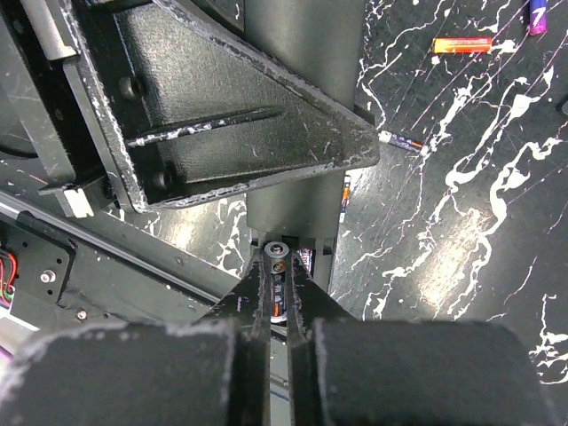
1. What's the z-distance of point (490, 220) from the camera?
0.311 m
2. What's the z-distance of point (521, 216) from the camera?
0.307 m
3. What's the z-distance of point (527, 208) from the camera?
0.305 m
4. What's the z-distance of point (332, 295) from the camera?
0.346 m
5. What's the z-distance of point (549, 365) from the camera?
0.336 m
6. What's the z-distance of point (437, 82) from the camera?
0.290 m
